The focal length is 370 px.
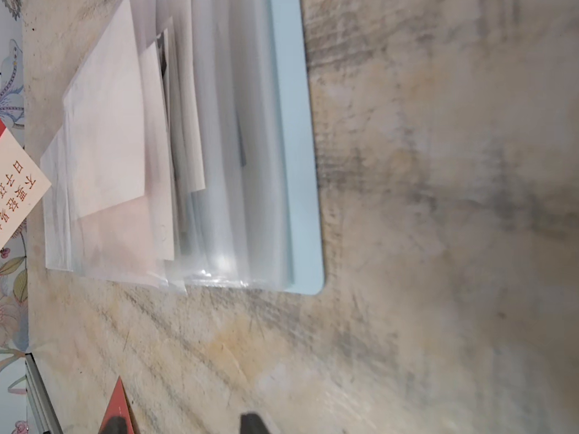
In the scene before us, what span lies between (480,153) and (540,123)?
1.2cm

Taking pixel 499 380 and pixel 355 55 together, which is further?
pixel 355 55

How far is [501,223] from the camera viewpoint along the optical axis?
0.110 m

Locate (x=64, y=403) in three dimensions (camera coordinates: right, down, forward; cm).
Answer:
(-29.2, 23.1, 41.8)

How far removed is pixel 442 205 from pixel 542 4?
0.150ft

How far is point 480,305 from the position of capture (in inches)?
4.44

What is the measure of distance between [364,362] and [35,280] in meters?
0.594

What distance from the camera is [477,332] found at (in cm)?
11.3

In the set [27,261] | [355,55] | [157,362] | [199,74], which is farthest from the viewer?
[27,261]

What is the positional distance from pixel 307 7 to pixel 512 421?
5.22 inches

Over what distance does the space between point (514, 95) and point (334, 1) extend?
0.209ft

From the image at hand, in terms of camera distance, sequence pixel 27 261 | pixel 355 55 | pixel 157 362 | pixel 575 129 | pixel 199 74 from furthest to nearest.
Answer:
pixel 27 261
pixel 157 362
pixel 199 74
pixel 355 55
pixel 575 129

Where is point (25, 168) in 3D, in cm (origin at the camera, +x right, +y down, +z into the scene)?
(-21.9, -3.9, 26.5)

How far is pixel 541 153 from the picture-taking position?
0.105m

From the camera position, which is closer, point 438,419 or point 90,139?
point 438,419

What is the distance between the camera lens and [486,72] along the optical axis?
0.366 feet

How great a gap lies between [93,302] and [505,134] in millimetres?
333

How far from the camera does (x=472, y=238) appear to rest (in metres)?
0.114

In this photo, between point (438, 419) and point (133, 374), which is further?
point (133, 374)

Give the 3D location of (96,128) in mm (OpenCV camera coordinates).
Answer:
(-119, -52, 208)

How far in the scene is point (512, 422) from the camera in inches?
4.29

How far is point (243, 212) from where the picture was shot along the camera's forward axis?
0.155 meters

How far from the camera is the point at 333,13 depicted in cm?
13.9
